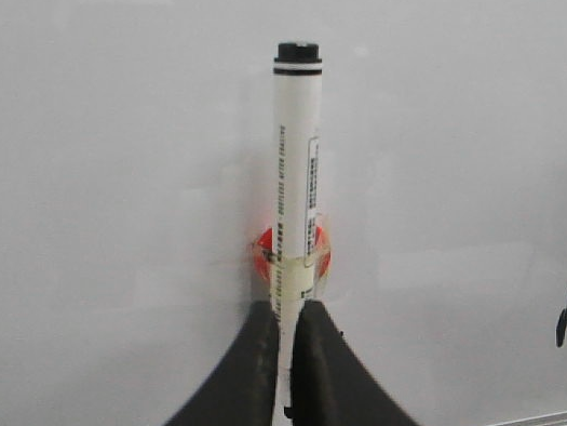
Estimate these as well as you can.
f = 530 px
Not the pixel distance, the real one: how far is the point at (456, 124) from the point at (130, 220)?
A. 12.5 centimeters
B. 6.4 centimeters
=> A
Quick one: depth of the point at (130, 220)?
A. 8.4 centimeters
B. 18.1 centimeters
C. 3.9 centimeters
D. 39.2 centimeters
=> B
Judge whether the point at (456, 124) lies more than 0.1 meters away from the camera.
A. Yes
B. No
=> A
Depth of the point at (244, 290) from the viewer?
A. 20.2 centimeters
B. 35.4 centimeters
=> A
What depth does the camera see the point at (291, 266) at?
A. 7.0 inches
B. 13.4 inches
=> A
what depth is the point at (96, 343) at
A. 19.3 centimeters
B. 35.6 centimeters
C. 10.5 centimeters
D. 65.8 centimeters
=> A
